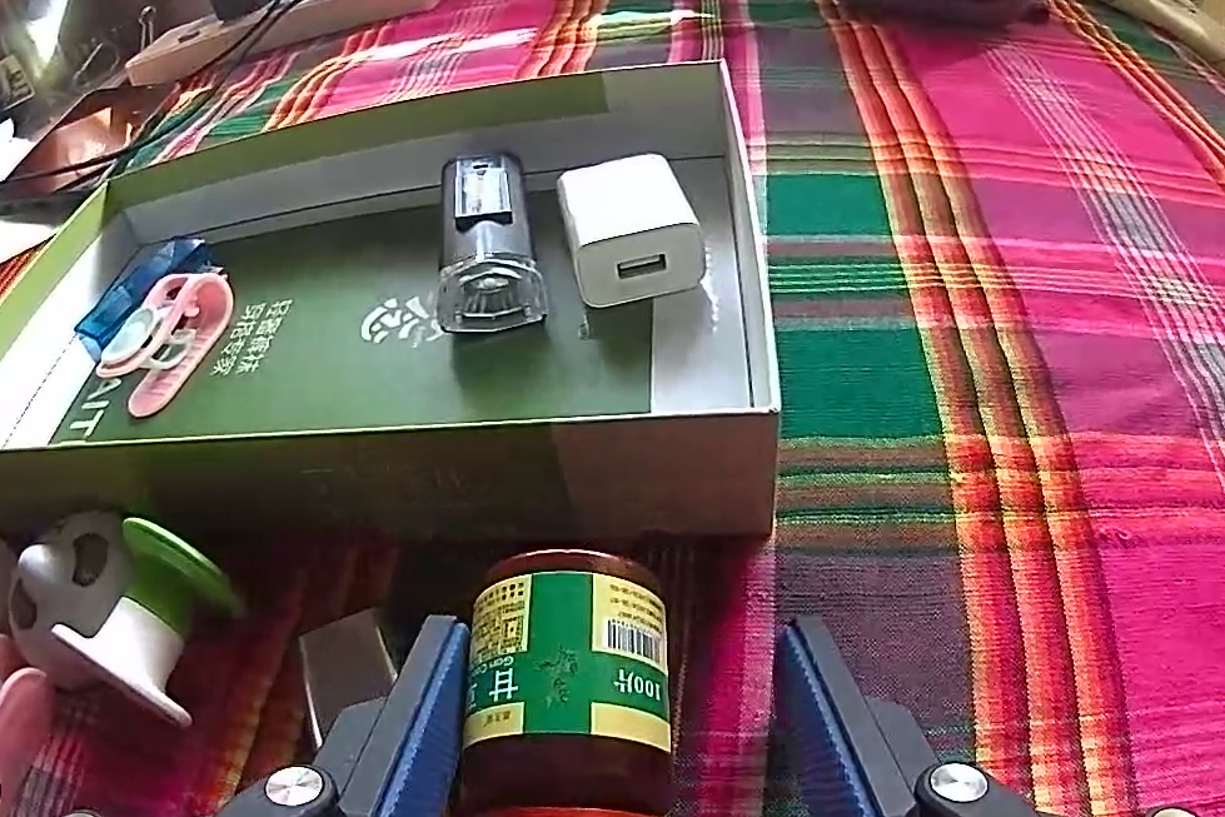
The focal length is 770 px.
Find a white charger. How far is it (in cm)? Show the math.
Pixel: (632, 227)
Edge pixels: (569, 243), (696, 214)
Apparent size = sqrt((696 - 569)^2 + (243 - 214)^2) = 130 px
Actual size: about 3.2 cm
Depth = focal length * actual size / apparent size = 770 * 3.2 / 130 = 19.0 cm
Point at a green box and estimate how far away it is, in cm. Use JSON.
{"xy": [632, 419], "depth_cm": 12.2}
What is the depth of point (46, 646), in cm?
13.4
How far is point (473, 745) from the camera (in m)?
0.101
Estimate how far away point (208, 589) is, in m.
0.131
